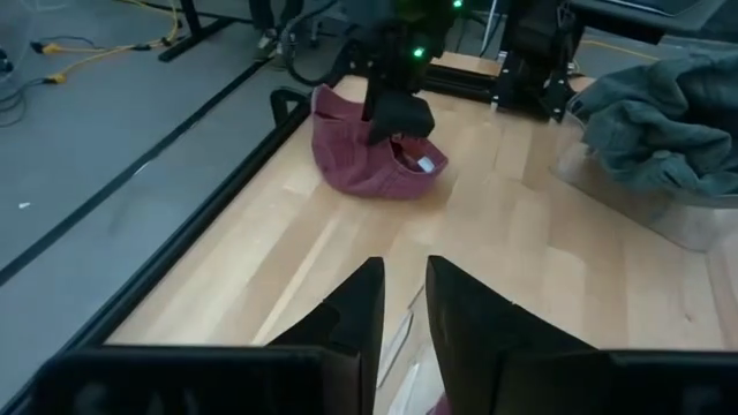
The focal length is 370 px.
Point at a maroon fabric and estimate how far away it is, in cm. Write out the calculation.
Position in the image: (367, 171)
Edges: (314, 127), (428, 190)
Apparent size = √((428 - 314)² + (190 - 127)²) = 130 px
Actual size ≈ 18.8 cm
Depth = focal length · actual size / apparent size = 370 · 18.8 / 130 = 53.5 cm
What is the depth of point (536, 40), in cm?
60.8
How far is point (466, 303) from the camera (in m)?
0.076
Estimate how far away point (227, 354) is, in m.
0.035
